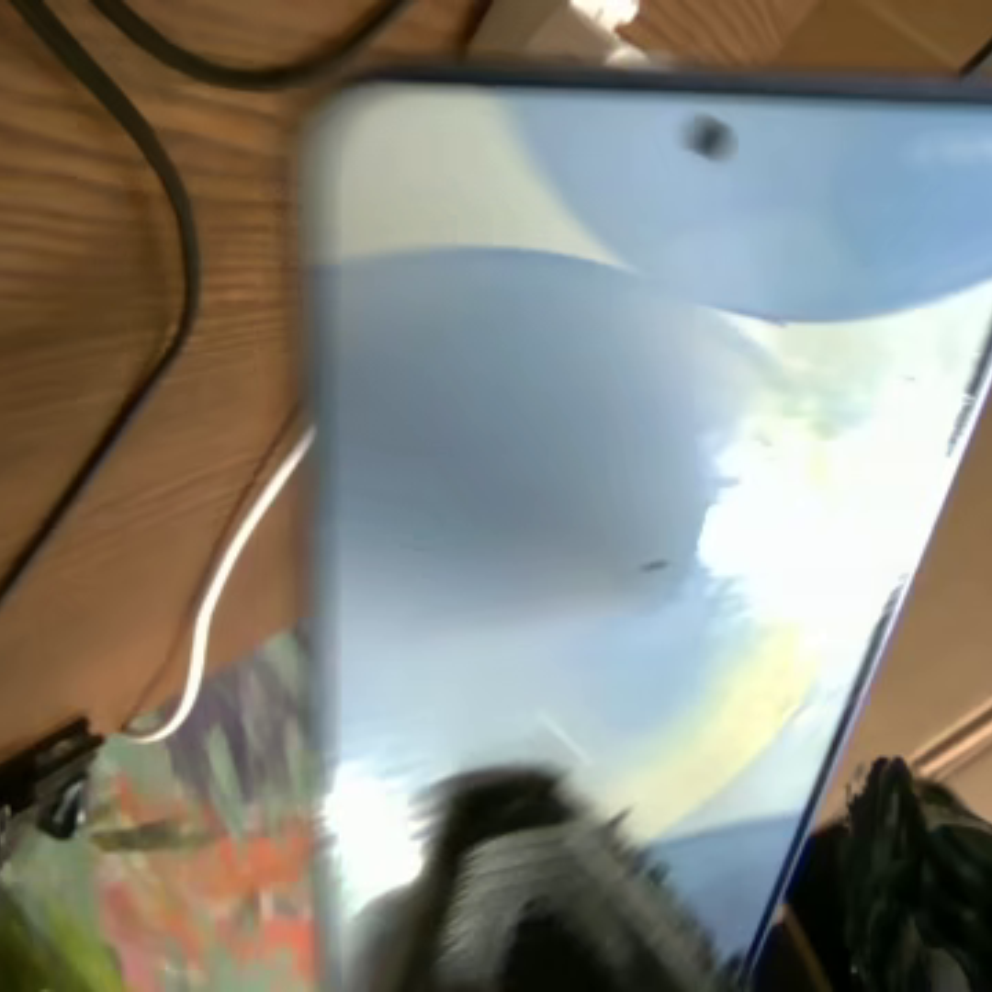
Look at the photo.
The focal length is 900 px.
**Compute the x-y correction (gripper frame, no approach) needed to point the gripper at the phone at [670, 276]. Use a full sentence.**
In the gripper's own frame, pointing the fingers straight at the phone at [670, 276] calls for a shift of 0.024m right and 0.053m up.

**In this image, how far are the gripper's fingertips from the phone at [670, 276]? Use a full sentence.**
The gap from the gripper tips to the phone at [670, 276] is around 0.061m.

